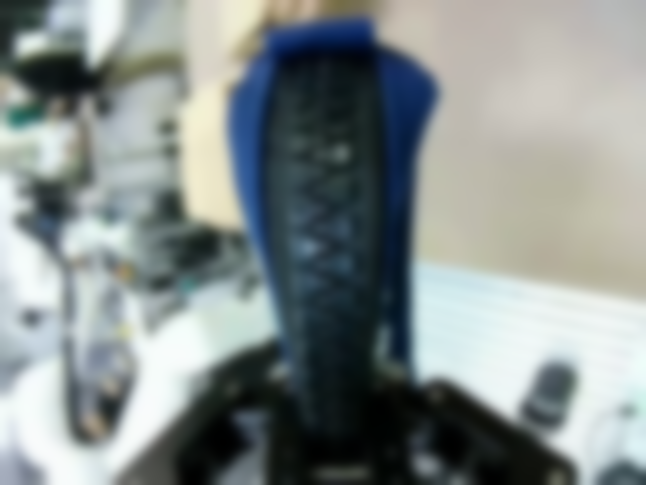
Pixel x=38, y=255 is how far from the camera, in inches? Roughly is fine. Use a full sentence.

The distance between the lens and pixel x=38, y=255 is 22in.

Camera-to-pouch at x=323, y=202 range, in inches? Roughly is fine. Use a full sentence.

The z-distance from the camera to the pouch at x=323, y=202 is 3in.

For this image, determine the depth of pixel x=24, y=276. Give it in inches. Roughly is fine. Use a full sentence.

Measured from the camera, pixel x=24, y=276 is 22in away.

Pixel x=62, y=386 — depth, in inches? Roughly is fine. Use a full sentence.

The distance from the camera to pixel x=62, y=386 is 20in.

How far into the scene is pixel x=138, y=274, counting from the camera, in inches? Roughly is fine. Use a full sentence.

In camera coordinates, pixel x=138, y=274 has a depth of 75in.

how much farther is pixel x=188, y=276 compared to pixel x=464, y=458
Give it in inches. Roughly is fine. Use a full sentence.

The extra depth of pixel x=188, y=276 over pixel x=464, y=458 is 82in.

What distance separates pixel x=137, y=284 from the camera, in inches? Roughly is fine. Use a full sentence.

The z-distance from the camera to pixel x=137, y=284 is 78in.

